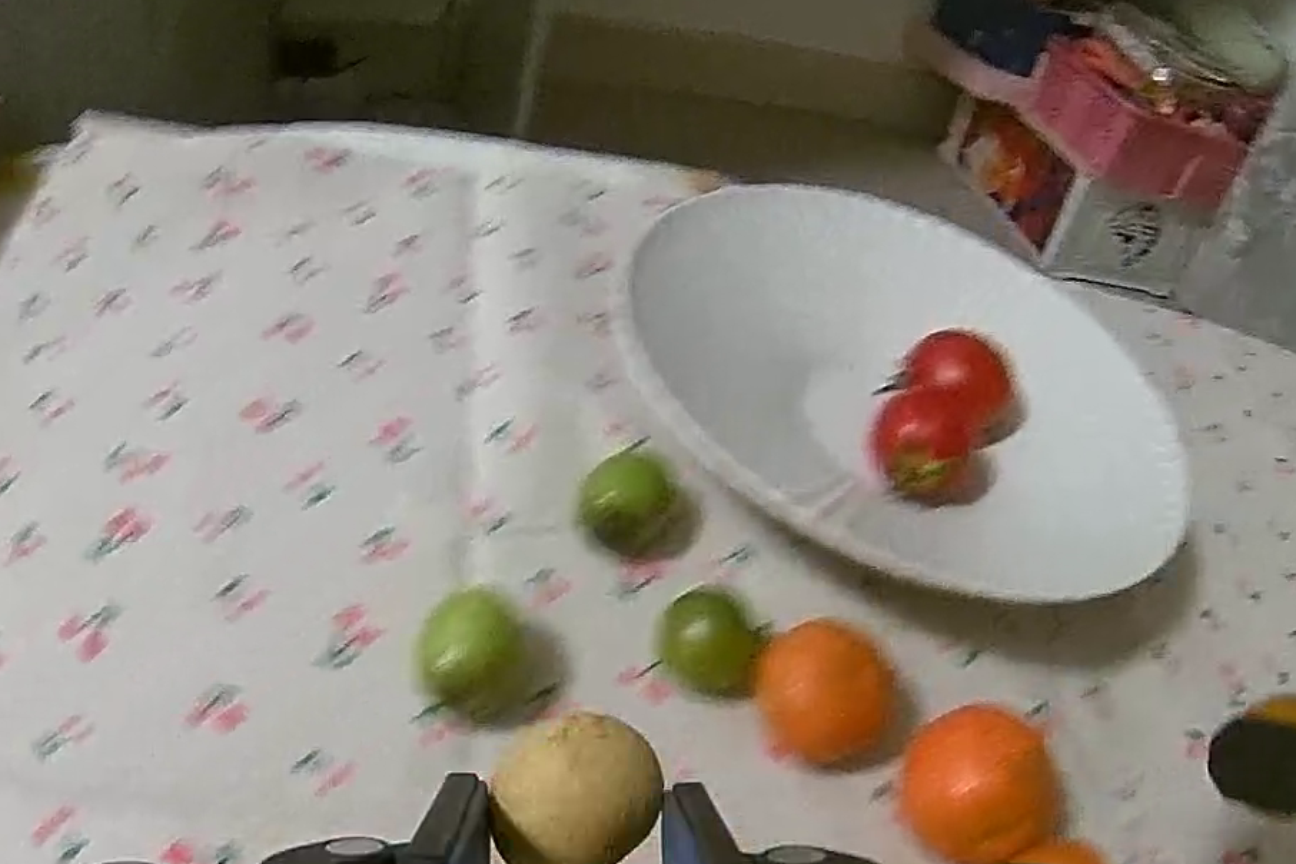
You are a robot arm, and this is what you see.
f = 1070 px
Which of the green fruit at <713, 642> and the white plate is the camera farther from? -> The white plate.
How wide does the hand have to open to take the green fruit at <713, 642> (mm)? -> Approximately 27 mm.
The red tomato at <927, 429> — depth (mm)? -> Approximately 329 mm.
